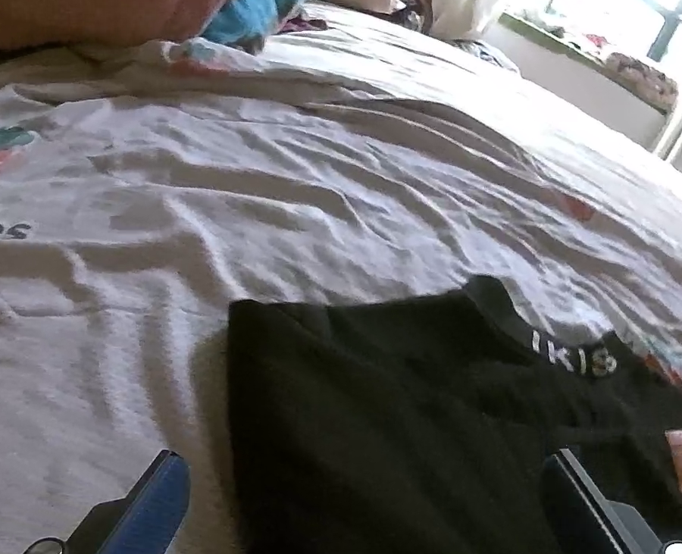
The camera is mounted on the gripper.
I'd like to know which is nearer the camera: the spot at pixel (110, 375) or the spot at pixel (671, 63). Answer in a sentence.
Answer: The nearer one is the spot at pixel (110, 375).
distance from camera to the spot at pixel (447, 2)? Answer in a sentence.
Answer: It's about 208.7 centimetres away.
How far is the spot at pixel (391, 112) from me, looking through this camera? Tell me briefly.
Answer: Maybe 48.7 centimetres.
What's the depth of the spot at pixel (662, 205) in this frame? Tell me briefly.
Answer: About 83.3 centimetres.
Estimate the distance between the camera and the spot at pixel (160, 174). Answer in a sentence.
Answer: I'd estimate 29.6 centimetres.
